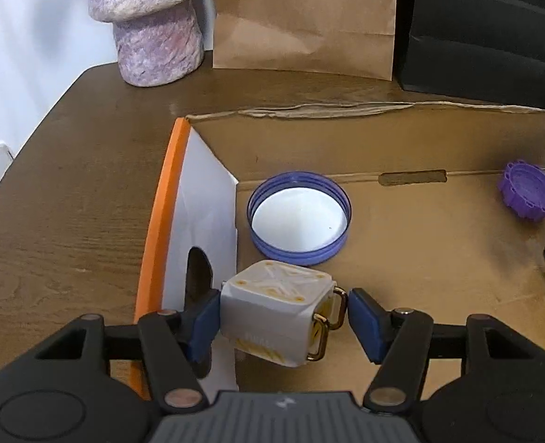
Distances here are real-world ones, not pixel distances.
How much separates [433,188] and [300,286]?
0.518 feet

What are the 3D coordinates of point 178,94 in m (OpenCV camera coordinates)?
(-0.103, -0.136, 0.350)

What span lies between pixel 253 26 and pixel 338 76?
0.361ft

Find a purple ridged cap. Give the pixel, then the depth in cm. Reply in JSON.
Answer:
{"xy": [527, 196], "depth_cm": 20.9}

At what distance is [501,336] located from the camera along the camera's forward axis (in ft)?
0.249

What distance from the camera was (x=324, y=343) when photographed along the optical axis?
5.31 inches

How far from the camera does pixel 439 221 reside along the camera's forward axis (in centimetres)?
22.5

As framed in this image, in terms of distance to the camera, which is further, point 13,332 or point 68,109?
point 68,109

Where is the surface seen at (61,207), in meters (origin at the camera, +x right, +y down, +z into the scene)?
(-0.180, -0.010, 0.259)

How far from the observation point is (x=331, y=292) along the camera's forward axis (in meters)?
0.144

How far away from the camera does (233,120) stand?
0.208 meters

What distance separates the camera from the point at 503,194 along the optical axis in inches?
8.79

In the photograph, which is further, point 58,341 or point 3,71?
point 3,71

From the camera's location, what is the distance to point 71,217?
0.253 meters

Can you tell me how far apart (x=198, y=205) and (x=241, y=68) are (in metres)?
0.249

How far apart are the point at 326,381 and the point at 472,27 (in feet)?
1.107

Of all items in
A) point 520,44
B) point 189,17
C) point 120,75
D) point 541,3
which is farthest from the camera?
point 120,75

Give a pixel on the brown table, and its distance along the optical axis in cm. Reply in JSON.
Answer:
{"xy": [69, 197], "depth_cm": 26.6}

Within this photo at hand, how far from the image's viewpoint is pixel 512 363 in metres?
0.059

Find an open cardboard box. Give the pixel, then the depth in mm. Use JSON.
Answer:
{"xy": [382, 117], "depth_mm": 209}

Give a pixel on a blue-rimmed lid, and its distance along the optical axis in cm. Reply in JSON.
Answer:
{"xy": [299, 217], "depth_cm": 23.0}
